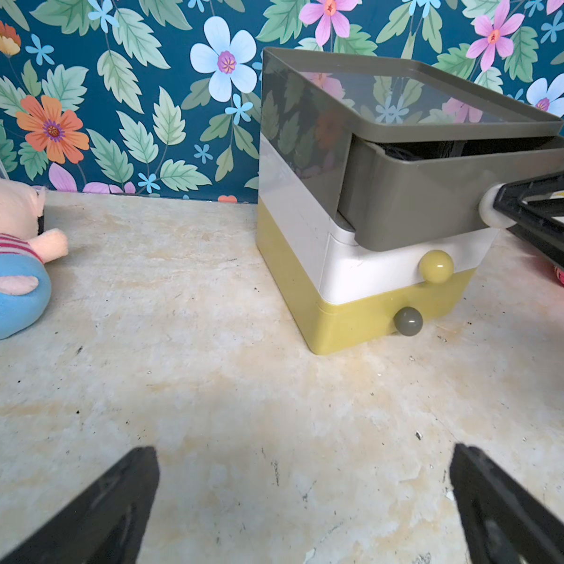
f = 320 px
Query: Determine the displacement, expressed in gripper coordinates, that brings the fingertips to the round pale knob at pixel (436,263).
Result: Right: 115 millimetres; down: 26 millimetres; forward: 202 millimetres.
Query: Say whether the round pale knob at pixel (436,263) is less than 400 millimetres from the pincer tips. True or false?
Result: True.
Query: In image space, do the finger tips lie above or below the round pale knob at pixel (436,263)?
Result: Below.
